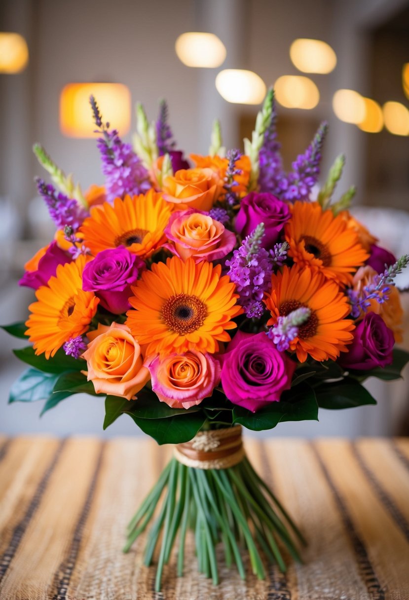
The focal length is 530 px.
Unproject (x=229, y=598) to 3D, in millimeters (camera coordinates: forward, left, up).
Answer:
(680, -32, -379)

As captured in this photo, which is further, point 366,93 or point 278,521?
point 366,93

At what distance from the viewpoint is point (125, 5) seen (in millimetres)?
5652

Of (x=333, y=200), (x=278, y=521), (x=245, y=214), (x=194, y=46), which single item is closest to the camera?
(x=245, y=214)

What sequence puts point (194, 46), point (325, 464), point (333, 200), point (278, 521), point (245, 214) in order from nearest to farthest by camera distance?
point (245, 214), point (278, 521), point (325, 464), point (333, 200), point (194, 46)

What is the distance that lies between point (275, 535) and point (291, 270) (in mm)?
453

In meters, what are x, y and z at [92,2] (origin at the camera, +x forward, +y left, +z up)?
(5.66, 1.19, 3.15)

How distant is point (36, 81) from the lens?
5.74 meters

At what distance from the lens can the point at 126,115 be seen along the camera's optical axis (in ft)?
15.5

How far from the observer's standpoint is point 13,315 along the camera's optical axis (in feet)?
12.2

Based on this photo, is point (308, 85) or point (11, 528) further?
point (308, 85)

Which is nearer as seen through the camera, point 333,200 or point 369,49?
point 333,200

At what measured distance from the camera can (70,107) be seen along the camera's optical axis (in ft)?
14.7

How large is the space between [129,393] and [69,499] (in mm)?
421

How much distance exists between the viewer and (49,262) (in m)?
0.68

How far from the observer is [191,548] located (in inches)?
30.9

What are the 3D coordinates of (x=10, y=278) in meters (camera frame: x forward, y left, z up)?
(4.70, 1.70, 0.19)

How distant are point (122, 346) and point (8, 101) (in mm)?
5756

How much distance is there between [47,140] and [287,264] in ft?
18.7

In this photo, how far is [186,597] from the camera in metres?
0.68

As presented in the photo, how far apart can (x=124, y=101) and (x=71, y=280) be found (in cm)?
431

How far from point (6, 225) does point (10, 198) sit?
0.86 m

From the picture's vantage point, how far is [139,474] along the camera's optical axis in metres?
0.99
